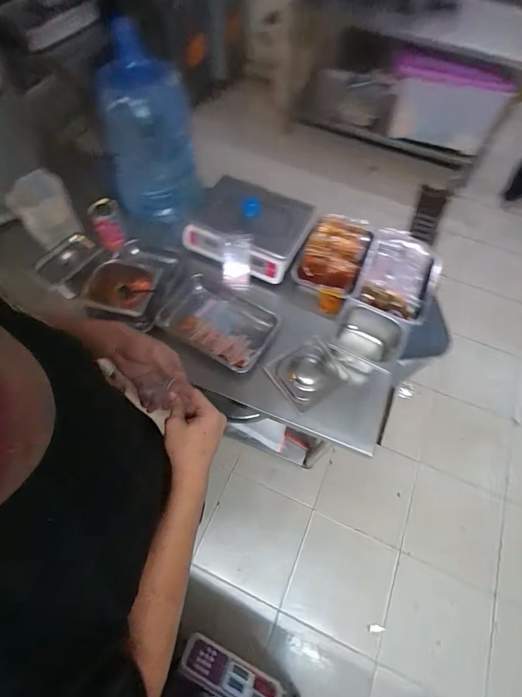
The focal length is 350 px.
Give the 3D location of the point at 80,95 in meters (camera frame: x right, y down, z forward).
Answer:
(-0.900, -1.256, 1.745)

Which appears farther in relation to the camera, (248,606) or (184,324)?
(248,606)

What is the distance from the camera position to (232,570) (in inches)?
57.52

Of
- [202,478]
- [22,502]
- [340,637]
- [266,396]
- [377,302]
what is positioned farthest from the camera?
[340,637]

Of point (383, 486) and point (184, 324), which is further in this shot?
point (383, 486)

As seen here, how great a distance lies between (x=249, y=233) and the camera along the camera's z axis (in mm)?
1000

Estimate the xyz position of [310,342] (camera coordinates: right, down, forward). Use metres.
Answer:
(0.135, -0.015, 0.957)

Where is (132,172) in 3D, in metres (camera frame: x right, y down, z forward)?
(-0.402, -0.550, 1.100)

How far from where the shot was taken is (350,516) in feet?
4.96

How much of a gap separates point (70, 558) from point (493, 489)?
5.689 ft

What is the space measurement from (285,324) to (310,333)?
0.07m

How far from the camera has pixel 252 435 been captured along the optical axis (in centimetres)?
143.8

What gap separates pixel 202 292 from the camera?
104.0 cm

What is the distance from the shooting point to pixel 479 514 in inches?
61.34

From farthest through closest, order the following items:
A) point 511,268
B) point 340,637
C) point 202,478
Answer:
point 511,268 → point 340,637 → point 202,478

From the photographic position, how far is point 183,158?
3.466ft

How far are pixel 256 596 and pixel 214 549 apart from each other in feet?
0.80

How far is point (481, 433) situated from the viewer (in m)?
1.73

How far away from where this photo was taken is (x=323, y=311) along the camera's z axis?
40.34 inches

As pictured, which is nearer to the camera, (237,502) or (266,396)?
(266,396)

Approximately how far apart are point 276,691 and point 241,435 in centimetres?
79.6

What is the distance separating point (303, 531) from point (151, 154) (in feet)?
4.99

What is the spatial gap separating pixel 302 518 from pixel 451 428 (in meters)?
0.87
